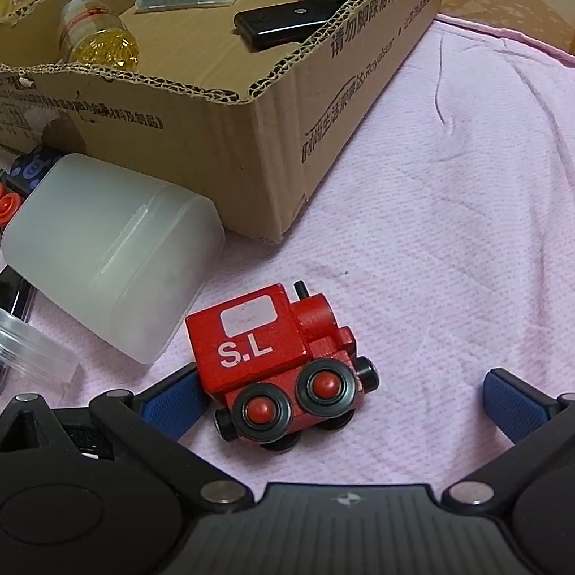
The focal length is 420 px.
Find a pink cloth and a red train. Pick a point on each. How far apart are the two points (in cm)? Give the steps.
Pink cloth: at (521, 210), depth ≈ 18.8 cm
Red train: at (282, 370), depth ≈ 12.0 cm
Gap across the image ≈ 11.7 cm
Depth gap = 18.8 − 12.0 = 6.8 cm
Distance = √(gap across the image² + depth gap²) = √(11.7² + 6.8²) = 13.5 cm
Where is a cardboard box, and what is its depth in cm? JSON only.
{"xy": [225, 120], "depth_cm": 11.3}
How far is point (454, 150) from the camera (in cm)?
20.7
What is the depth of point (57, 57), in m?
0.23
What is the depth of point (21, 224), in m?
0.14
